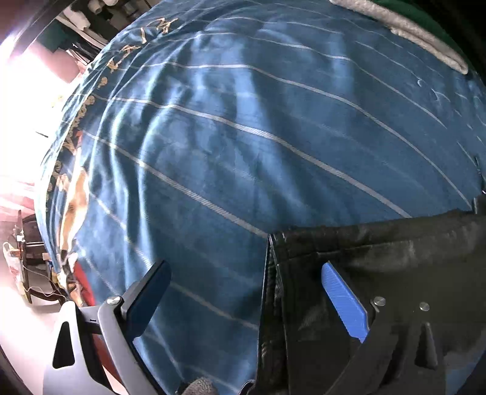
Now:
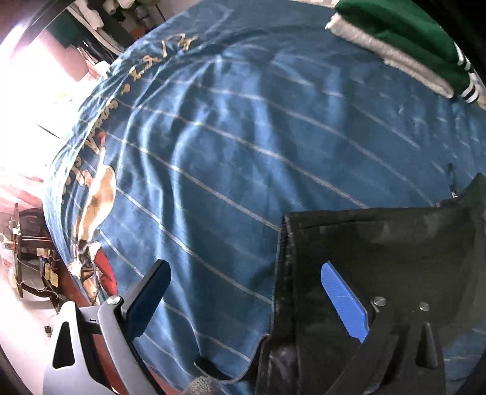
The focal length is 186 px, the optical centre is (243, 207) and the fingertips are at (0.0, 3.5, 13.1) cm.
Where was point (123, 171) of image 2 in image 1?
[93, 172]
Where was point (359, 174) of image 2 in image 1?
[377, 159]
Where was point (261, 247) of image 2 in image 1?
[247, 264]
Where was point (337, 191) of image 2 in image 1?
[350, 180]
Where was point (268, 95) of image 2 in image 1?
[253, 62]
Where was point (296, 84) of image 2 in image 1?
[290, 49]
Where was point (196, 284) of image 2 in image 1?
[166, 311]
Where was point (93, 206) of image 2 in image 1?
[70, 213]
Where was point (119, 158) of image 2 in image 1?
[91, 158]
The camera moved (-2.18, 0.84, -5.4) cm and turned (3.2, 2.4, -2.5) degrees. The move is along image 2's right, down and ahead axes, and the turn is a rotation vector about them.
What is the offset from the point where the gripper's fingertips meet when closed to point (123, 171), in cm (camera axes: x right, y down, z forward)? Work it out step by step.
In image 1: (93, 172)
Lens distortion: too large to triangulate
Estimated depth ≈ 23.0 cm
Right of the camera ≈ -17.9 cm
Down from the camera ≈ -5.3 cm
From the fingertips = (right, down, depth) - fingertips = (-17.9, -5.3, 23.0) - (0.0, 3.5, 13.1) = (-17.9, -8.8, 9.9) cm
Would the fingertips close on that exact spot? no
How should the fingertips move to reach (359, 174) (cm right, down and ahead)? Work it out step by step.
In image 1: (377, 159)
Lens distortion: too large to triangulate
Estimated depth ≈ 17.7 cm
Right of the camera ≈ 12.9 cm
Down from the camera ≈ -3.7 cm
From the fingertips = (right, down, depth) - fingertips = (12.9, -3.7, 17.7) - (0.0, 3.5, 13.1) = (12.9, -7.2, 4.6) cm
Would the fingertips close on that exact spot? no
